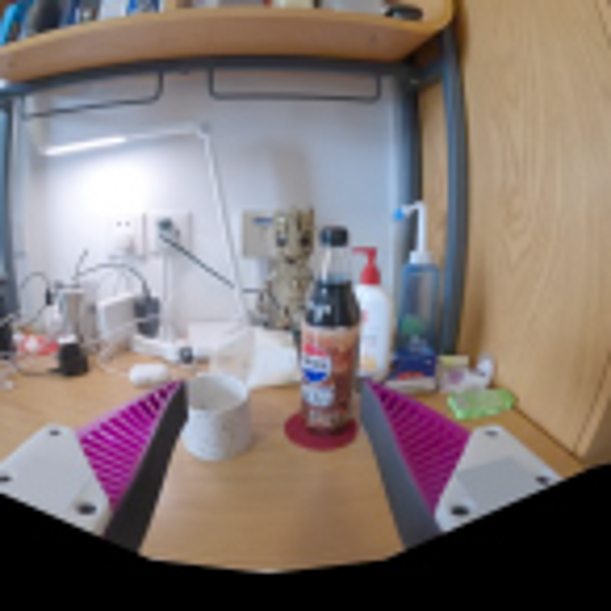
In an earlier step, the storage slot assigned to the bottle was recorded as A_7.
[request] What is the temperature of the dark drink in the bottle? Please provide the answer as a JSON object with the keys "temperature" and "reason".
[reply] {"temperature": null, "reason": "The temperature of the drink cannot be determined from a photo."}
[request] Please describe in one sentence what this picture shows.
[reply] The picture shows a gripper with magenta ribbed fingers facing a wooden desk that holds a white cup, a bottle of dark drink on a red coaster, a lit lamp, pump bottles and assorted cables.
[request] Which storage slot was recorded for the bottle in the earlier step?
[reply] The storage slot recorded for the bottle was A_7.
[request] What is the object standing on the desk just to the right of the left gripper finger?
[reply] It is a white cup.
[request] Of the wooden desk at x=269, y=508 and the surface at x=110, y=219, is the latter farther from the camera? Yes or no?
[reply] Yes
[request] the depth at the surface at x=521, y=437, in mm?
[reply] Approx. 367 millimetres
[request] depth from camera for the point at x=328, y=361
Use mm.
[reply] Approx. 384 millimetres
